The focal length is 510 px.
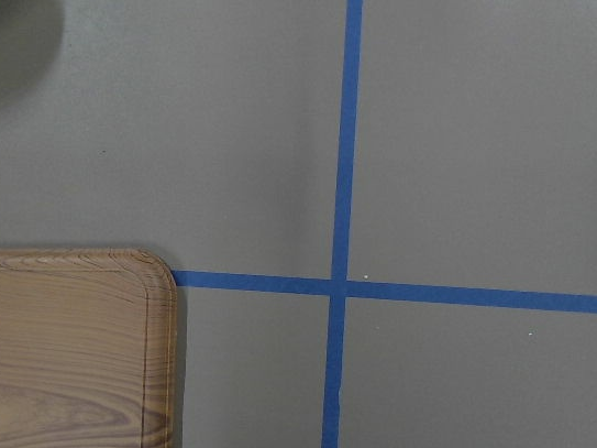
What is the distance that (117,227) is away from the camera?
346mm

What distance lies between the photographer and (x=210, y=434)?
0.318 m

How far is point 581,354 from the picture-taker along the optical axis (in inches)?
11.29

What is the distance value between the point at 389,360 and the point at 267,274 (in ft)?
0.302

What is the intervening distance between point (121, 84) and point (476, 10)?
0.239 meters

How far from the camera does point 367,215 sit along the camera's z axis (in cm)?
31.8

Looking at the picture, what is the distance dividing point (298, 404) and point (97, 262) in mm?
156

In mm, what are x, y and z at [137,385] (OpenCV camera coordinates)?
(-99, 100, 316)

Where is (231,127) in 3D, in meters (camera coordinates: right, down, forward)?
(-0.044, -0.064, 0.341)

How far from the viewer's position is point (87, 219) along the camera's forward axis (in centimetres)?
35.0

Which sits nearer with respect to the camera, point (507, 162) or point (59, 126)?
point (507, 162)

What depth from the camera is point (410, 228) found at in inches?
12.30

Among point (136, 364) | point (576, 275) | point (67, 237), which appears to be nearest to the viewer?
point (576, 275)

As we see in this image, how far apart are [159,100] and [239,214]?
0.316ft

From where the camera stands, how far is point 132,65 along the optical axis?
359 mm

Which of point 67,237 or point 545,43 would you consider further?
point 67,237

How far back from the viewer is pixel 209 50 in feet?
1.150

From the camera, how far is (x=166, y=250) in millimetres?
338

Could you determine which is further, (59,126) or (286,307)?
(59,126)

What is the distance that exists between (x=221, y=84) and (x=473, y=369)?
0.241 meters

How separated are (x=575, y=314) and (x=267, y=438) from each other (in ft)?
0.650

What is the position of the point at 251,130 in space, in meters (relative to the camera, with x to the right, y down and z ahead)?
(-0.031, -0.061, 0.338)

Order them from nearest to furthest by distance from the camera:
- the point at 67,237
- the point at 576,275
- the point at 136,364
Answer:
the point at 576,275, the point at 136,364, the point at 67,237
